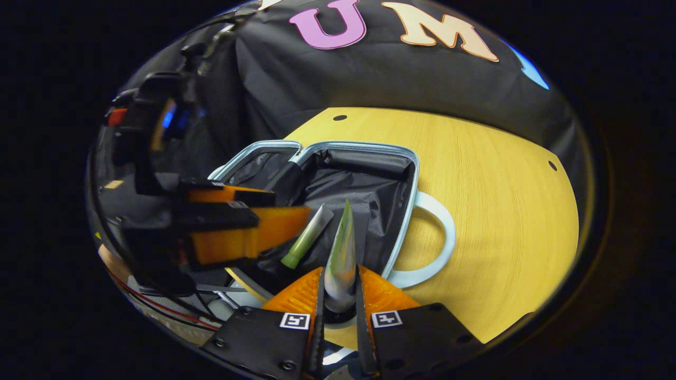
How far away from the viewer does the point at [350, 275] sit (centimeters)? The distance from the camera to the point at [350, 275] is 10.2 centimeters.
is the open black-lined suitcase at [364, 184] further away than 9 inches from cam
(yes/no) Yes.
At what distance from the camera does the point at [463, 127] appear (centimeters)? The distance between the lens and the point at [463, 127] is 42.1 centimeters.
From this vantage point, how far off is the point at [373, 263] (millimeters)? Looking through the camera, the point at [373, 263] is about 222 millimeters away.
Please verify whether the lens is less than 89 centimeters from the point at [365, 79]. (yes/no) Yes.
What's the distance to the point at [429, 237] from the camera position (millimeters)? The estimated depth of the point at [429, 237] from the camera is 239 millimeters.
